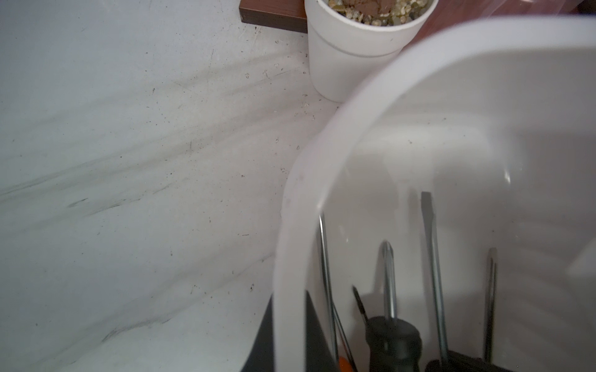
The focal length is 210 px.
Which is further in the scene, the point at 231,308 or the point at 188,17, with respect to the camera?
the point at 188,17

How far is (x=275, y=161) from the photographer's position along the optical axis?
202 millimetres

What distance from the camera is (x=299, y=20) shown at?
0.233 meters

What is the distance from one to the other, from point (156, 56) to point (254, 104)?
0.125 meters

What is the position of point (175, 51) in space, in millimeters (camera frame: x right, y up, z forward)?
(-134, 139, 234)

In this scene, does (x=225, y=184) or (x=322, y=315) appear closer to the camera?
(x=322, y=315)

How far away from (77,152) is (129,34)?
14.0 centimetres

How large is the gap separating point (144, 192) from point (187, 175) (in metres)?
0.040

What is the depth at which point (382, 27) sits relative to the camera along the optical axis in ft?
0.439

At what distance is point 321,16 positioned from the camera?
14.3 centimetres

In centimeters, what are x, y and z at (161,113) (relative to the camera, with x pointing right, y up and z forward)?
(-13.6, 6.7, 21.3)

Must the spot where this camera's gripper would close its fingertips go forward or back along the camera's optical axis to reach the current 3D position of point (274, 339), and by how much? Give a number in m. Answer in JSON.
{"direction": "back", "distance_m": 0.032}

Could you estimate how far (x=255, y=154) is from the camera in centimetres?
20.4

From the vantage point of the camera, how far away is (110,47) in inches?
9.18

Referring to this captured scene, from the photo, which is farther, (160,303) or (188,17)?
(188,17)

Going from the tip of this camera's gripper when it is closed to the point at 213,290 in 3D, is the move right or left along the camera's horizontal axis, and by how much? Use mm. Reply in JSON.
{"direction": "left", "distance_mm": 67}

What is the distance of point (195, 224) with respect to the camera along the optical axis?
0.184 meters

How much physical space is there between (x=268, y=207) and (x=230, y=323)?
0.091 metres

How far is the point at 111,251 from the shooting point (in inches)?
6.95

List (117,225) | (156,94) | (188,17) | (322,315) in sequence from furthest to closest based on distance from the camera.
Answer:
(188,17) → (156,94) → (117,225) → (322,315)

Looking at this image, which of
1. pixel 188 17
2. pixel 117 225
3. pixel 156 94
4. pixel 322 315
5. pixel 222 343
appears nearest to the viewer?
pixel 322 315

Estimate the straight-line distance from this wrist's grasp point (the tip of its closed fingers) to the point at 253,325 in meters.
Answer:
0.095

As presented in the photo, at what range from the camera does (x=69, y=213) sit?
0.183m

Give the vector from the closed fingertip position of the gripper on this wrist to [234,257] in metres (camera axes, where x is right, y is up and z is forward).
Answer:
(-0.052, -0.009, 0.082)

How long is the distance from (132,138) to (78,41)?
141 millimetres

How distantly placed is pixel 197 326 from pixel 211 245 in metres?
0.058

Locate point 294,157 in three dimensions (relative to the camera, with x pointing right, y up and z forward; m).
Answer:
(-0.001, 0.024, 0.204)
